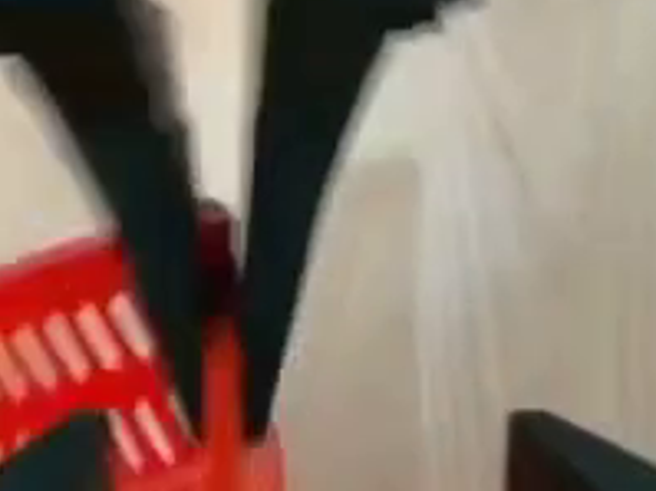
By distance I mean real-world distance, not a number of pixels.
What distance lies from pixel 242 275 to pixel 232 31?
0.636ft

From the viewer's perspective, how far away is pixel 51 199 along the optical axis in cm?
31.8

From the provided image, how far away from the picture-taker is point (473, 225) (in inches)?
10.71

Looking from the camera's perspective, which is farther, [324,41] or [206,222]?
[206,222]

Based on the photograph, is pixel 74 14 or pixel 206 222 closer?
pixel 74 14

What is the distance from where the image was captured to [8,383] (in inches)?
8.30

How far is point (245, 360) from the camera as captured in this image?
0.521 feet

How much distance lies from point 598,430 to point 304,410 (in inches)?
2.63

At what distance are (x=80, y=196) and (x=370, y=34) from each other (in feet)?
0.625

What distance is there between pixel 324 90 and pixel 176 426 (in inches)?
3.61

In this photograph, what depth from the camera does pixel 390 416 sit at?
250 mm

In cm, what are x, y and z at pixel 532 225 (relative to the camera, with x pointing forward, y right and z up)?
(26.7, 4.9, 0.5)

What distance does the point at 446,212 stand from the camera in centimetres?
27.7

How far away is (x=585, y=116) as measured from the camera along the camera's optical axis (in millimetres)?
281

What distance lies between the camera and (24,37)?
0.138 m

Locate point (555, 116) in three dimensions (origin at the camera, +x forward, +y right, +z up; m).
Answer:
(0.283, 0.057, 0.033)

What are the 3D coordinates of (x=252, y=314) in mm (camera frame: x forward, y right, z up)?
(157, -12, -10)

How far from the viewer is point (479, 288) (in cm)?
26.2

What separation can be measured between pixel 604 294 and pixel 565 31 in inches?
3.25

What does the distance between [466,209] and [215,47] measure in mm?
104
